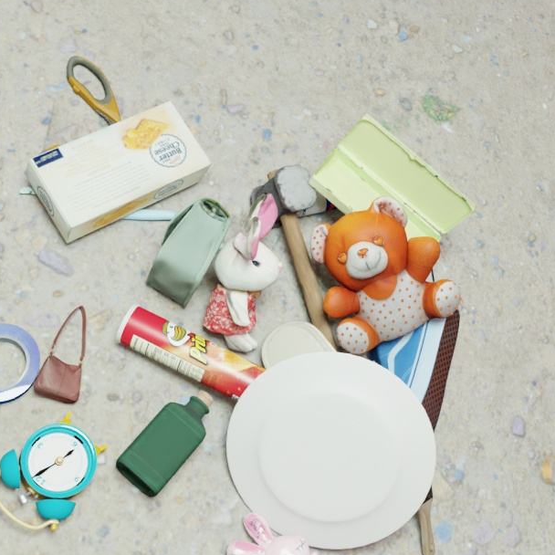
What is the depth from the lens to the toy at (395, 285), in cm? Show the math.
Edges: (352, 212), (406, 335)
Real size across the line of sight ≈ 16.6 cm
Size in pixels = √((406 - 352)² + (335 - 212)²) = 134 px
Focal length ≈ 840 px
Depth = focal length × real size / size in pixels = 840 × 16.6 / 134 = 104.1 cm
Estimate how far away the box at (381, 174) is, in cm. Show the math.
Edges: (335, 147), (441, 238)
Real size across the line of sight ≈ 18.0 cm
Size in pixels = √((441 - 335)² + (238 - 147)²) = 140 px
Depth = focal length × real size / size in pixels = 840 × 18.0 / 140 = 108.0 cm
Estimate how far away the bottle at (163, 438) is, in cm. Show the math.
Edges: (208, 395), (130, 482)
Real size across the line of sight ≈ 13.7 cm
Size in pixels = √((208 - 130)² + (482 - 395)²) = 117 px
Depth = focal length × real size / size in pixels = 840 × 13.7 / 117 = 98.4 cm
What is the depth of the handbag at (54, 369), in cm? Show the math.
Edges: (78, 306), (64, 403)
Real size across the line of sight ≈ 11.6 cm
Size in pixels = √((78 - 64)² + (403 - 306)²) = 98 px
Depth = focal length × real size / size in pixels = 840 × 11.6 / 98 = 99.4 cm
